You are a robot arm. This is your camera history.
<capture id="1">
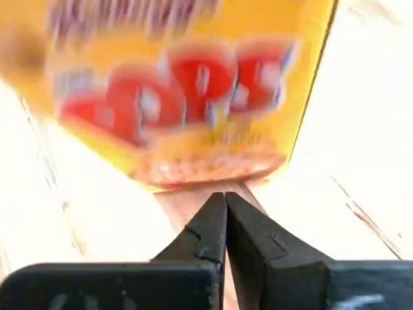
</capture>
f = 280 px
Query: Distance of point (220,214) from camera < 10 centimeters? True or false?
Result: True.
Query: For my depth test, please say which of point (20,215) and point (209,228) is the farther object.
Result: Point (20,215).
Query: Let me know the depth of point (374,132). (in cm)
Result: 14.1 centimeters.
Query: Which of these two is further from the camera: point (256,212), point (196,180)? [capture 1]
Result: Point (196,180).
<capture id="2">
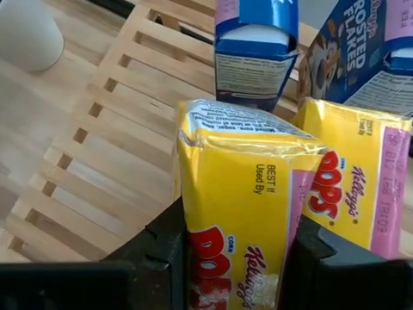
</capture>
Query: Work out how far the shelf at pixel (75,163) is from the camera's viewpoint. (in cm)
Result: 24.3 centimeters.
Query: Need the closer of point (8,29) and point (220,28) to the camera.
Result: Point (220,28).
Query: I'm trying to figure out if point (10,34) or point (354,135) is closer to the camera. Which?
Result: Point (354,135).
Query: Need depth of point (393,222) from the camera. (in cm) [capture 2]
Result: 10.0 centimeters.
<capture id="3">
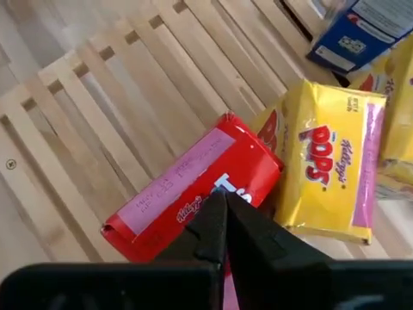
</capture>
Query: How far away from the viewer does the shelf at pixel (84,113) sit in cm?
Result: 24.4 centimeters.
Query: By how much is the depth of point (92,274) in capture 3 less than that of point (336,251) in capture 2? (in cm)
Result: 2.9 centimeters.
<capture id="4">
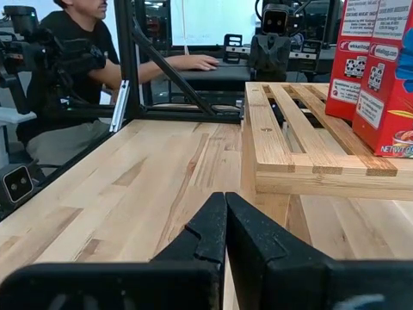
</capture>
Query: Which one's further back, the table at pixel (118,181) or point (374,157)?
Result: The table at pixel (118,181).
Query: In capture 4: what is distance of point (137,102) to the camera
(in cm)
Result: 77.9 centimeters.
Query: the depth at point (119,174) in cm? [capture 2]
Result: 23.9 centimeters.
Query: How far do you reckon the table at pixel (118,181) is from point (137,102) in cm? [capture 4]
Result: 36.5 centimeters.
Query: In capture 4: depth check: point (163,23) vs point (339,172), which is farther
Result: Point (163,23).
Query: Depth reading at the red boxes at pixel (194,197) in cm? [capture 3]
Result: 11.2 centimeters.
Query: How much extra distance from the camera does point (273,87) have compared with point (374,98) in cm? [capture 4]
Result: 18.6 centimeters.
